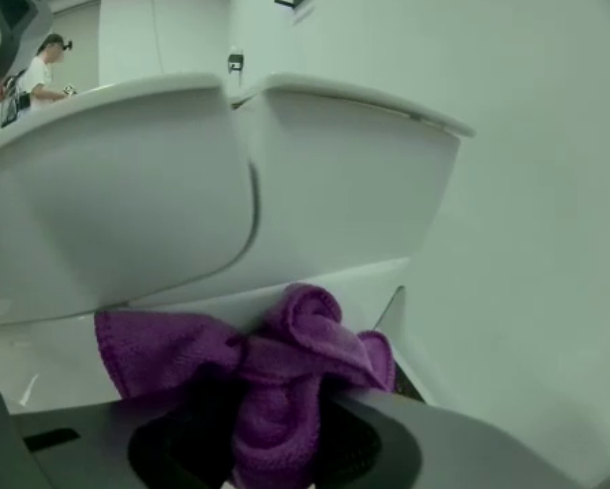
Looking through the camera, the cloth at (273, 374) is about 82 millimetres away.
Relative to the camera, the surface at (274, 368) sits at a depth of 84 millimetres.
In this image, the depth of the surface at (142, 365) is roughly 63 millimetres.
